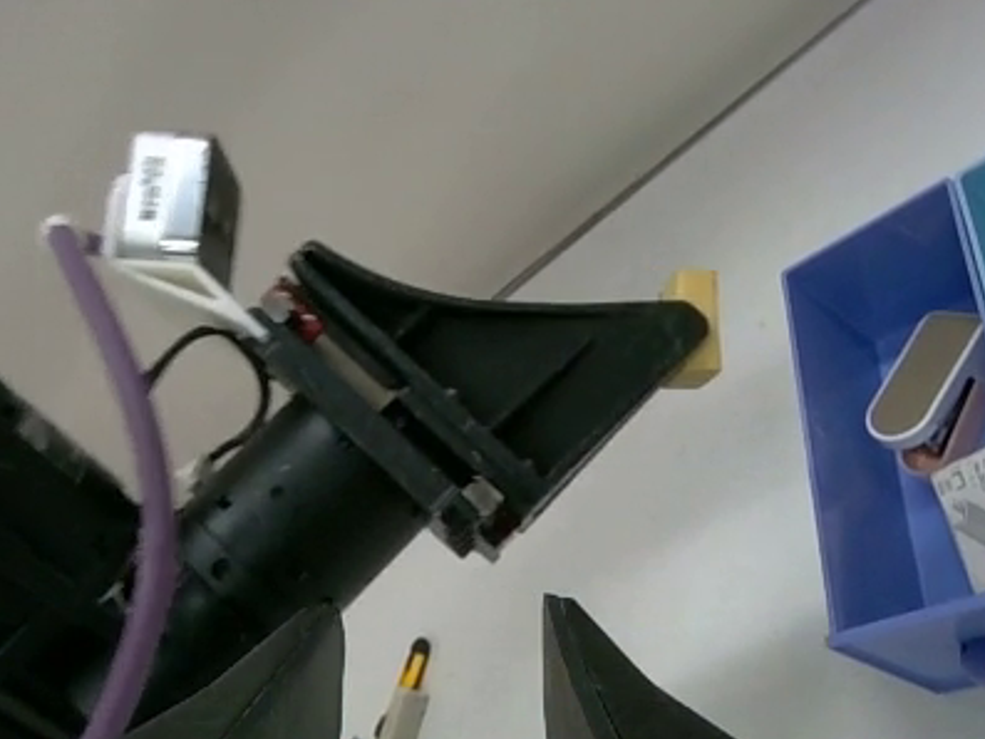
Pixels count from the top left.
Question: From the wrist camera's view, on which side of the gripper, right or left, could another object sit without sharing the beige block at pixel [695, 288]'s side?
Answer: Left

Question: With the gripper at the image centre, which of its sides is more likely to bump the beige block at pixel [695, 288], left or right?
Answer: Right

